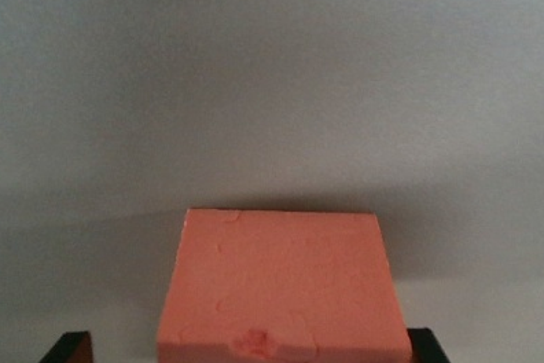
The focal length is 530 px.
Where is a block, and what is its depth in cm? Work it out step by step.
Position in the image: (283, 344)
Opposite edges: (158, 341), (408, 341)
Size in the image = 408 - 158 = 250 px
Physical size ≈ 6.0 cm
Distance = focal length · physical size / size in the image = 530 · 6.0 / 250 = 12.7 cm
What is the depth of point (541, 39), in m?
0.150
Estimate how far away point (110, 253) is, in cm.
18.7
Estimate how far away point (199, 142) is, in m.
0.167
